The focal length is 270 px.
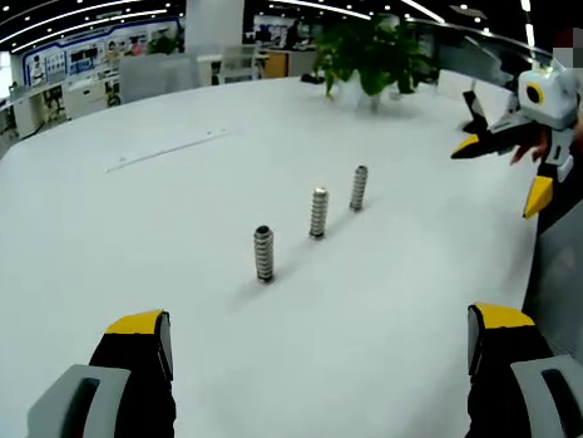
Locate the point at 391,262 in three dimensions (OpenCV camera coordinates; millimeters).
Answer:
(103, 48, 261)

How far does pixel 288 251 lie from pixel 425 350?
16.4 cm

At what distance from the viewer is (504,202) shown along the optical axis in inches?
13.95

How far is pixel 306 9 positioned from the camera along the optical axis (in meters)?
5.097

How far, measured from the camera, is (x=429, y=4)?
13.558ft

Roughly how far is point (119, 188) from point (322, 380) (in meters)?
0.381

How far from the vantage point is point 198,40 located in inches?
176.18

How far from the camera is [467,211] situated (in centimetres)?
33.5

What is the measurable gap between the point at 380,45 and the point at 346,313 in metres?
0.671

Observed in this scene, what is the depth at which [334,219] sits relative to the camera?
0.318 metres

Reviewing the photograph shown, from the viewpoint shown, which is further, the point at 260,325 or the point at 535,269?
the point at 535,269

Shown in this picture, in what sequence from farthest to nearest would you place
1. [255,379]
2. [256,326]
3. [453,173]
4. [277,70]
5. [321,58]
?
1. [277,70]
2. [321,58]
3. [453,173]
4. [256,326]
5. [255,379]

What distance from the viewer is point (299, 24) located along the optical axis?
206.40 inches

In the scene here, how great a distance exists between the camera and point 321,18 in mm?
5246

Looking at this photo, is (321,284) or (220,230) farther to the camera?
(220,230)

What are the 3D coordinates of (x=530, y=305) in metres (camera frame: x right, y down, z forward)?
(0.258, 0.108, 0.193)

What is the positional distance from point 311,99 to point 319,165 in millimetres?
490

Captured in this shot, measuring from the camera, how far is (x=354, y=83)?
2.281ft

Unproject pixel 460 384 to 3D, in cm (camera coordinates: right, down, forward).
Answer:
(12.7, 13.7, 14.8)

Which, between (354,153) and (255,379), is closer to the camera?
(255,379)

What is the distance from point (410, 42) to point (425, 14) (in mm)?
6769

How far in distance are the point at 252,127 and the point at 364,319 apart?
1.610ft

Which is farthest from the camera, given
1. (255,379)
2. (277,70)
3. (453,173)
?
(277,70)
